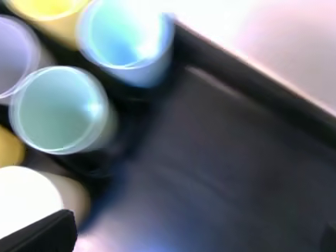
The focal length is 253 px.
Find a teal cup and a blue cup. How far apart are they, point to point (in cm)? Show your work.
Teal cup: at (60, 108), depth ≈ 22.1 cm
Blue cup: at (122, 35), depth ≈ 23.4 cm
Difference in the image plane ≈ 8.7 cm
Depth difference = 23.4 - 22.1 = 1.3 cm
Straight-line distance = sqrt(difference in the image plane^2 + depth difference^2) = sqrt(8.7^2 + 1.3^2) = 8.8 cm
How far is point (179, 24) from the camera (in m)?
0.255
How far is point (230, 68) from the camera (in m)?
0.272
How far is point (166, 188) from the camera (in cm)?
28.9
